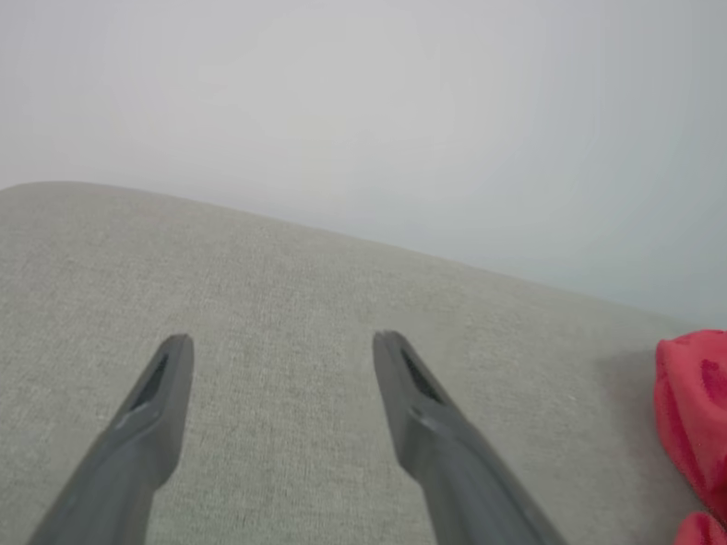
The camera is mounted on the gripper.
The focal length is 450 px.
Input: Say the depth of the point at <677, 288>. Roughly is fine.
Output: 69 centimetres
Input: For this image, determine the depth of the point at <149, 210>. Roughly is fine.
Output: 37 centimetres
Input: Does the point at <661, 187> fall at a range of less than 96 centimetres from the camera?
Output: yes
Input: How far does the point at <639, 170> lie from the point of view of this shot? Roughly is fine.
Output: 59 centimetres
